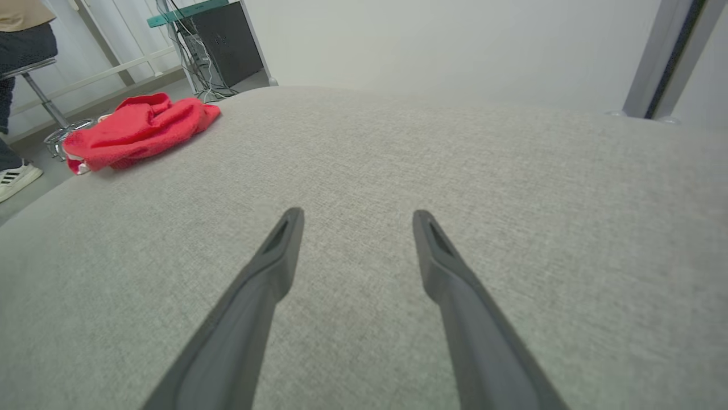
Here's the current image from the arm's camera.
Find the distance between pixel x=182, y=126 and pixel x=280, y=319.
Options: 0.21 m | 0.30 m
0.30 m
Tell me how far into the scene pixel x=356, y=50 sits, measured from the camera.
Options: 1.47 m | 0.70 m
0.70 m
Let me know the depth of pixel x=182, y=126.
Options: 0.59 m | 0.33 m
0.33 m
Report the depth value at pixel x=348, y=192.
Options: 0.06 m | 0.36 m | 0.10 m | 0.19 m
0.19 m
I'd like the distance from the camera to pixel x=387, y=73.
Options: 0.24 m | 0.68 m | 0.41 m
0.68 m
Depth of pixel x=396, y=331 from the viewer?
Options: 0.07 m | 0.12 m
0.12 m
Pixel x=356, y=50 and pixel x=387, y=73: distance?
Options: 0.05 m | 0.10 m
0.10 m
